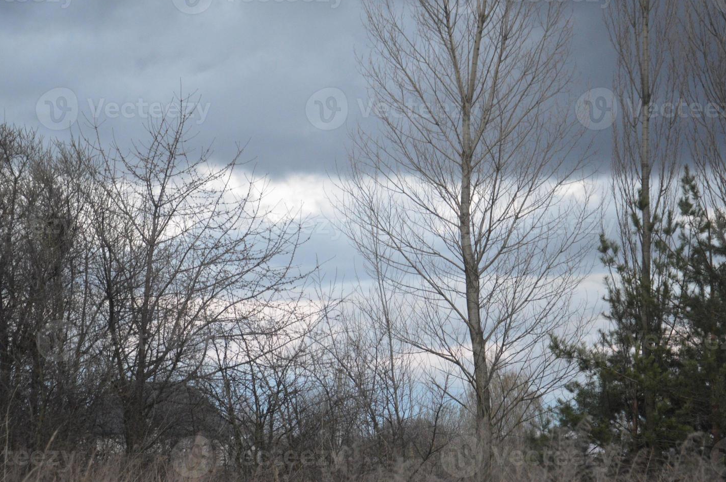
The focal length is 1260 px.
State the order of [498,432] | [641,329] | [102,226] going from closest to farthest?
[498,432] < [102,226] < [641,329]

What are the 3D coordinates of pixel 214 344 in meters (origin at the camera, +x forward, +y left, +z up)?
(16.87, 1.98, -1.39)

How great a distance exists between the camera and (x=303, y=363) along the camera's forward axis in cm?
1714

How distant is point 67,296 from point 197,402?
265 cm

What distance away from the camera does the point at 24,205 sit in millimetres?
22499

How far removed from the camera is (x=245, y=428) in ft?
53.1

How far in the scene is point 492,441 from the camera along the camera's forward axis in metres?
14.0

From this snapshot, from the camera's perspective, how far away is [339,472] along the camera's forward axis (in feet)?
49.6

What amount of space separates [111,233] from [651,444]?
880 centimetres

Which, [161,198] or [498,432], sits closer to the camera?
[498,432]

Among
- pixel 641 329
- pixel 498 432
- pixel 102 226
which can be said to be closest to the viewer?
pixel 498 432

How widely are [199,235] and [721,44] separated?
322 inches

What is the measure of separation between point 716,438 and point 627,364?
327cm

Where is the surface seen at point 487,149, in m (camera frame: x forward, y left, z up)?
(15.86, -1.57, 1.15)

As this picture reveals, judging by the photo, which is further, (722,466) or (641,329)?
(641,329)

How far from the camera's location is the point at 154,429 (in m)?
16.7

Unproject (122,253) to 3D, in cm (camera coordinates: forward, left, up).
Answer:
(1792, 343, -18)

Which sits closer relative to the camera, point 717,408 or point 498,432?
point 498,432

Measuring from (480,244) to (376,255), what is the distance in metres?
1.35

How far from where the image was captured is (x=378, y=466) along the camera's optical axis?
15922 millimetres

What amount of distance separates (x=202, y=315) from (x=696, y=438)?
24.4ft

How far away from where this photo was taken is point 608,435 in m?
19.9

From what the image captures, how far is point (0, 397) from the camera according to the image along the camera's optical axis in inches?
652
